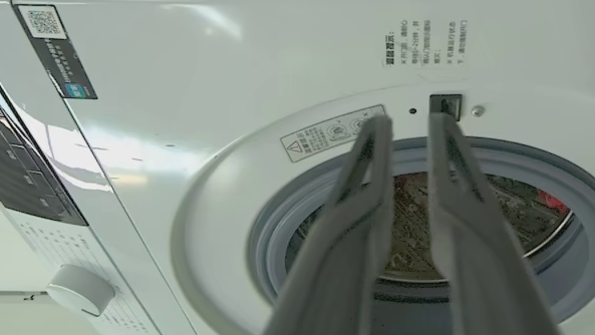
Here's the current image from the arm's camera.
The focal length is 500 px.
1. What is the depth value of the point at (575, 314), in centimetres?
50.7 centimetres
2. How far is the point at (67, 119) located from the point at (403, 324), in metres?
0.429 metres
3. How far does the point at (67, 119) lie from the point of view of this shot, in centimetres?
35.9 centimetres
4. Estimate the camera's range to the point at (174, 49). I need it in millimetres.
301 millimetres
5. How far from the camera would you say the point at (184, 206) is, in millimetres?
416 millimetres
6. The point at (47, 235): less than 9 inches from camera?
Nope
